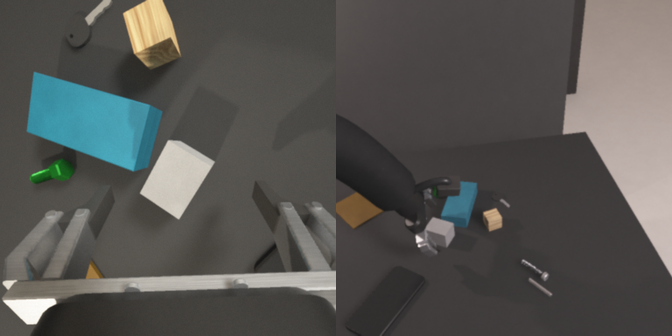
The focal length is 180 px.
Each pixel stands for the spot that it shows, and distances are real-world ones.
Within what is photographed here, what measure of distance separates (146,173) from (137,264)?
0.097 meters

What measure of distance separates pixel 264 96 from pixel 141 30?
0.102 meters

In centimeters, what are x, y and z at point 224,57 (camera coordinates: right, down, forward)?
(4.5, -8.7, 13.7)

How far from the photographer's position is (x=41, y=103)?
0.531 ft

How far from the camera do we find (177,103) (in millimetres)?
154

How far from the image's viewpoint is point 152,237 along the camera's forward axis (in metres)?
0.178

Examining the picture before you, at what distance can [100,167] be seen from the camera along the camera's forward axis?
187 millimetres

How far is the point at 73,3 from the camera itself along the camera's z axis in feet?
0.566

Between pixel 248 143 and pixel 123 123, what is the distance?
10.0 cm

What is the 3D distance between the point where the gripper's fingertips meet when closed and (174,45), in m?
0.107

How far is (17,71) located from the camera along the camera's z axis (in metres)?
0.203

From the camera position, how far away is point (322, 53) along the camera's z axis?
117 millimetres

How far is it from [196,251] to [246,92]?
14.6 cm

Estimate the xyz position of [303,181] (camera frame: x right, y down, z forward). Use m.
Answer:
(0.106, 0.011, 0.130)

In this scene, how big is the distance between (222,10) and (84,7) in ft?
0.410

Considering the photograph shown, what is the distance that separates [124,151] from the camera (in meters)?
0.143

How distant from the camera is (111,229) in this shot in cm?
19.3

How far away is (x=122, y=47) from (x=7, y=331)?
1.314ft

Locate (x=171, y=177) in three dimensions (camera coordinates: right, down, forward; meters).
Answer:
(0.003, 0.007, 0.127)
